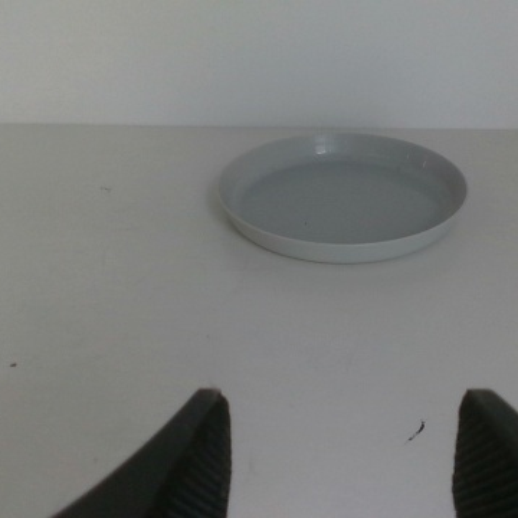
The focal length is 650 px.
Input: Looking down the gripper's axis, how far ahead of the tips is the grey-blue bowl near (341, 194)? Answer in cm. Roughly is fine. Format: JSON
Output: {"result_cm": 40}
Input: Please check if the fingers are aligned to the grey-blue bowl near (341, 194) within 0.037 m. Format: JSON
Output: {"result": false}
